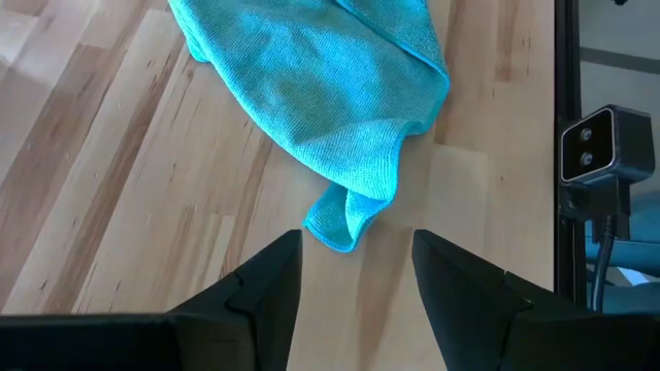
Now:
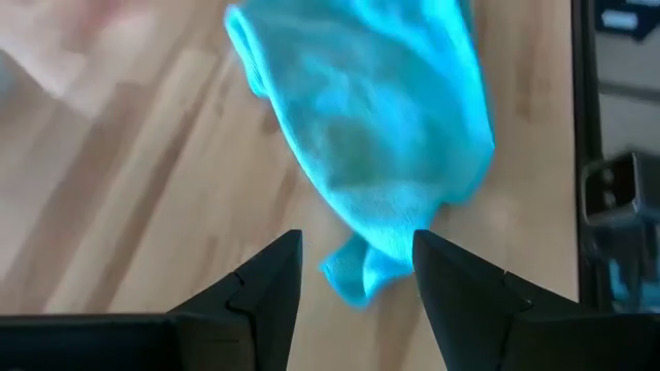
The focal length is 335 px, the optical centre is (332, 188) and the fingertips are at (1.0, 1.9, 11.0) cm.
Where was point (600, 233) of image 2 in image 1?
[576, 190]
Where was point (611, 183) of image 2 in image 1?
[587, 141]
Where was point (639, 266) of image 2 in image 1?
[612, 223]
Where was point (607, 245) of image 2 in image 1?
[584, 202]
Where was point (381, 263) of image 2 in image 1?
[361, 204]
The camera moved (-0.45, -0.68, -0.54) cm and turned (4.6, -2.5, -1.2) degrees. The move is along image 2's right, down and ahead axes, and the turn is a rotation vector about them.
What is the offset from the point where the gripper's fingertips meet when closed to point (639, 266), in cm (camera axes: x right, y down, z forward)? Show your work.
Match in image 1: (612, 223)
Lens distortion: small
With the camera's turn undone = (612, 223) rotated by (-4.6, 2.5, 1.2) degrees = (641, 259)
Parallax in y = 259 − 266 = -7 px, too small to triangulate
Depth ≈ 20.4 cm
Right of the camera ≈ 19.0 cm
Down from the camera ≈ 4.8 cm
From the fingertips = (right, down, depth) − fingertips = (19.0, 4.8, 20.4) − (1.0, 1.9, 11.0) = (18.0, 2.9, 9.4) cm
Between the fingers? no
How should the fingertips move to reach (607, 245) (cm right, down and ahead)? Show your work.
Match in image 1: (584, 202)
Lens distortion: small
With the camera's turn undone = (584, 202) rotated by (-4.6, 2.5, 1.2) degrees = (609, 236)
Parallax in y = 236 − 245 = -9 px, too small to triangulate
Depth ≈ 23.4 cm
Right of the camera ≈ 19.5 cm
Down from the camera ≈ 4.1 cm
From the fingertips = (right, down, depth) − fingertips = (19.5, 4.1, 23.4) − (1.0, 1.9, 11.0) = (18.5, 2.2, 12.4) cm
Between the fingers? no
